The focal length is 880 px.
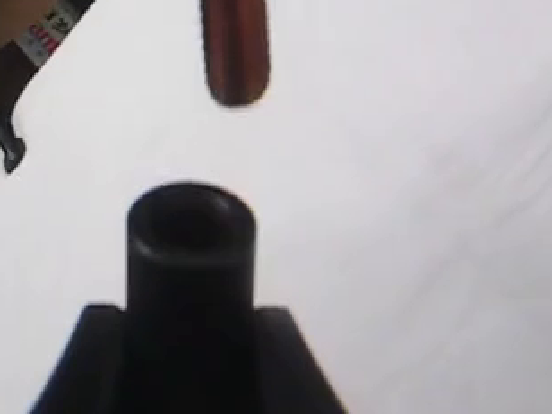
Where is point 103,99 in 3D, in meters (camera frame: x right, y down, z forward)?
(-0.113, -0.070, 0.569)

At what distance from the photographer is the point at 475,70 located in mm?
389

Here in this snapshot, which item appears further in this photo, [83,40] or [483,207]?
[83,40]

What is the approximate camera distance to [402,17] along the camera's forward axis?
43.3 cm

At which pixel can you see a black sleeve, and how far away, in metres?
(189, 305), 0.096 metres

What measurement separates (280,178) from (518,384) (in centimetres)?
16.0

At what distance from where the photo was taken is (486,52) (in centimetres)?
39.0

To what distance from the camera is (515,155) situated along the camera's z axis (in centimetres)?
35.7

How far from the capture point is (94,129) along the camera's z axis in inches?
22.00

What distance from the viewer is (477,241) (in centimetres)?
35.0

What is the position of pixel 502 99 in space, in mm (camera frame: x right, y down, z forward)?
(94, -45, 373)

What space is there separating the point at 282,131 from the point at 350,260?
0.093 m

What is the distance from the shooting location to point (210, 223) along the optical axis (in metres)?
0.102

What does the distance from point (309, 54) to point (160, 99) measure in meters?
0.110

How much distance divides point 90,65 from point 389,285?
0.324 meters

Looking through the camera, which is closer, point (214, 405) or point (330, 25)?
point (214, 405)

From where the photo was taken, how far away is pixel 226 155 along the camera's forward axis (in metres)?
0.467

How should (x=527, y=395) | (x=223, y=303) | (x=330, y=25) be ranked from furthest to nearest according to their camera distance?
(x=330, y=25)
(x=527, y=395)
(x=223, y=303)
